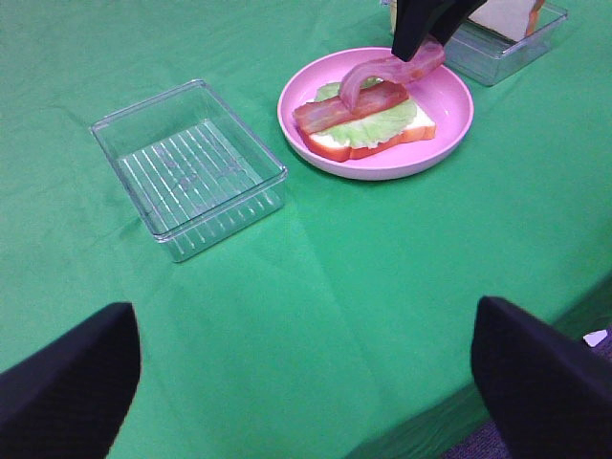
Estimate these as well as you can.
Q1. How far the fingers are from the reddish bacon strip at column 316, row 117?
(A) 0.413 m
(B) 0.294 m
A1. A

